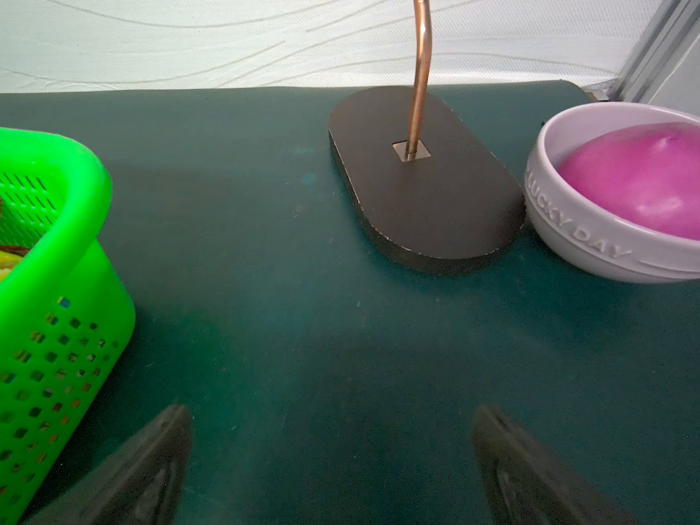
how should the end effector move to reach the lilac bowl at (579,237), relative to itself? 0.139 m to the right, 0.025 m up, 0.090 m forward
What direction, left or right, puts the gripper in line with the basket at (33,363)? Left
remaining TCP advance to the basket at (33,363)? About 0.028 m
